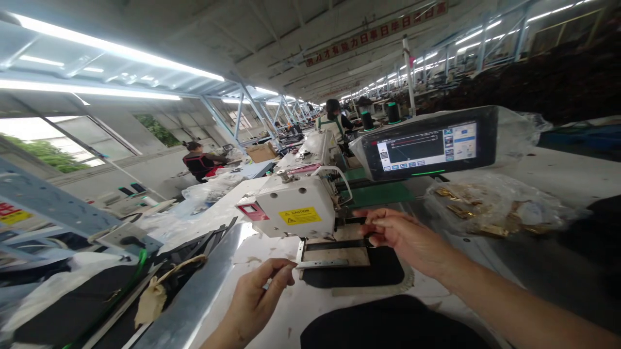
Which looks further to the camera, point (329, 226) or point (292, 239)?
point (292, 239)

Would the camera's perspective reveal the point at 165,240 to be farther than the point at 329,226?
Yes

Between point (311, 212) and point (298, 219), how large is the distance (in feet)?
0.100

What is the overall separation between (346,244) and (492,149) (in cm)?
37.7

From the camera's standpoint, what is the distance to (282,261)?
241 mm

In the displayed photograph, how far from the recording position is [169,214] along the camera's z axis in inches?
42.14

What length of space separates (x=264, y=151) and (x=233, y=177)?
0.751 m

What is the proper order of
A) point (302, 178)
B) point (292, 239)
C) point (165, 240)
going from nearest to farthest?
point (302, 178) → point (292, 239) → point (165, 240)

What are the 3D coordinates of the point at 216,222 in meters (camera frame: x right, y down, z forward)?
(-0.434, 0.276, 0.687)

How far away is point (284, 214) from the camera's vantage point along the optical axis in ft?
0.840

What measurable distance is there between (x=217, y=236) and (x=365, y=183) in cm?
61.5

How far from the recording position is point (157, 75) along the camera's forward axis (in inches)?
55.18

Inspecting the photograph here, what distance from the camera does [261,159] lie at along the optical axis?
2.039 metres

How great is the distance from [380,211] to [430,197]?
9.92 inches

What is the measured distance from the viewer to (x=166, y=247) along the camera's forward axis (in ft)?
2.040

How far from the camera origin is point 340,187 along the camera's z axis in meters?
0.573

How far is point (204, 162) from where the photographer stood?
8.404 ft

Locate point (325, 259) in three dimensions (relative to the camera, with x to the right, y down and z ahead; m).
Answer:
(0.026, 0.242, 0.336)

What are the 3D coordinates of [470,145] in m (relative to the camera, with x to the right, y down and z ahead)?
(0.283, -0.073, 0.279)

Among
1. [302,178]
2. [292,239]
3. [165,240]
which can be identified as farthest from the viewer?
[165,240]

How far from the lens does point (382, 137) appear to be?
0.977 ft

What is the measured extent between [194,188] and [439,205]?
1.522 metres
